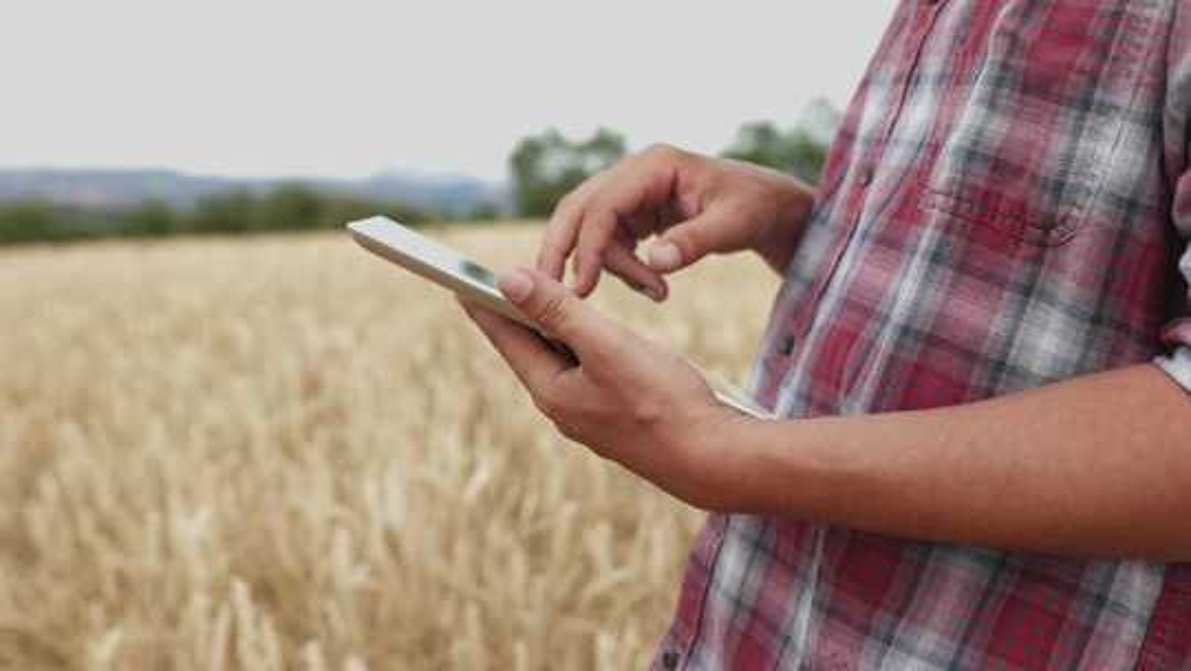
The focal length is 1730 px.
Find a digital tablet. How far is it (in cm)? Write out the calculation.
Position in the image: (475, 283)
Opposite edges: (347, 226), (770, 416)
Span in pixels = √((770 - 347)² + (416 - 226)²) = 464 px
Physical span ≈ 23.0 cm
Depth = focal length × physical span / span in pixels = 1730 × 23.0 / 464 = 85.8 cm
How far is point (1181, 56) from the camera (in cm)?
79.4
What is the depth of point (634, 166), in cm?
104.7
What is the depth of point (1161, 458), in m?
0.754
